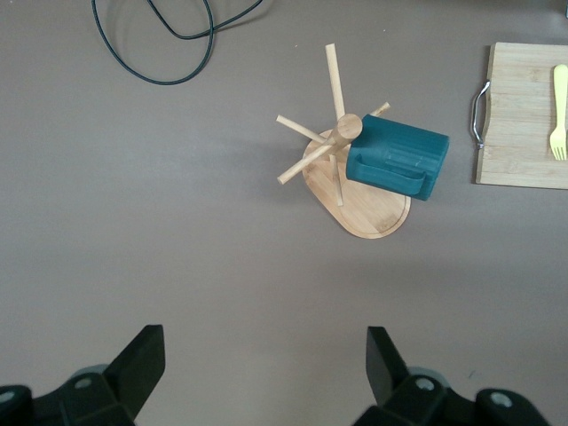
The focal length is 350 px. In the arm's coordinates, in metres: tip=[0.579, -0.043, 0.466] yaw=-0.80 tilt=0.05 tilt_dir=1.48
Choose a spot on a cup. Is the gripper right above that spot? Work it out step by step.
Cup: pixel (395, 157)
Spot straight below the gripper: (290, 238)
Gap right in the picture ≈ 0.121 m
Gap up in the picture ≈ 0.115 m
Picture right, in the arm's axes = (cos(yaw), sin(yaw)) = (cos(-0.80), sin(-0.80)) = (0.697, -0.717)
Picture up, in the arm's axes = (-sin(yaw), cos(yaw)) = (0.717, 0.697)
Move = gap right * picture right + gap up * picture up = 0.121 * (0.697, -0.717) + 0.115 * (0.717, 0.697) = (0.167, -0.007) m
Goal = tip + move = (0.579, -0.043) + (0.167, -0.007) = (0.746, -0.050) m
Length of the move = sqrt(0.167^2 + (-0.007)^2) = 0.167 m
Lined up (within 0.02 m)? 0.167 >= 0.02, so no
